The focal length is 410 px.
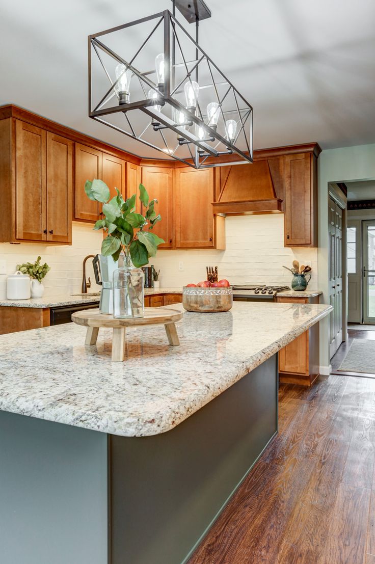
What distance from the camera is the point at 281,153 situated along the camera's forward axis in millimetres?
4371

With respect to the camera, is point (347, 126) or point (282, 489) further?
point (347, 126)

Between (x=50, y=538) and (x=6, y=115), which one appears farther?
(x=6, y=115)

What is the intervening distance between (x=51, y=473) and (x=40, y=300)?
2595 millimetres

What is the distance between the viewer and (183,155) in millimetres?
4898

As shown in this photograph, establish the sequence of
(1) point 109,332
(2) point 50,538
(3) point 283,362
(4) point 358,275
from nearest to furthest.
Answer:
1. (2) point 50,538
2. (1) point 109,332
3. (3) point 283,362
4. (4) point 358,275

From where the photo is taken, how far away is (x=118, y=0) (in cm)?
202

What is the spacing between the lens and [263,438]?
251 cm

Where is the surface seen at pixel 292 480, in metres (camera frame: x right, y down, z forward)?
(0.58, 1.10, 2.28)

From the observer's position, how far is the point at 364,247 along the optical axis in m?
8.28

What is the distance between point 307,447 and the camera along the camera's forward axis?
268cm

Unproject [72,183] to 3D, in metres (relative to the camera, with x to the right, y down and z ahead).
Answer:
(-1.08, -0.93, 3.90)

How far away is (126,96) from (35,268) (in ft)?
7.48

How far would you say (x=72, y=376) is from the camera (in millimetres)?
1046

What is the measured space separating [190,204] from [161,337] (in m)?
3.39

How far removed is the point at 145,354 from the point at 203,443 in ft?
1.73

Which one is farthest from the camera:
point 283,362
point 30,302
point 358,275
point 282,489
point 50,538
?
point 358,275

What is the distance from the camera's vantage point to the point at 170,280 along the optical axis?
5328 mm

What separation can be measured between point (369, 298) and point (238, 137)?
18.0 ft

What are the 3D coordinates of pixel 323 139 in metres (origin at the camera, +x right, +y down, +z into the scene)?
(1.36, -1.42, 4.11)

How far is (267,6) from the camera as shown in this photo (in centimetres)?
207

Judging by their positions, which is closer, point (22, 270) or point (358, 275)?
point (22, 270)

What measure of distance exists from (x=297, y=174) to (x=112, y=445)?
388cm
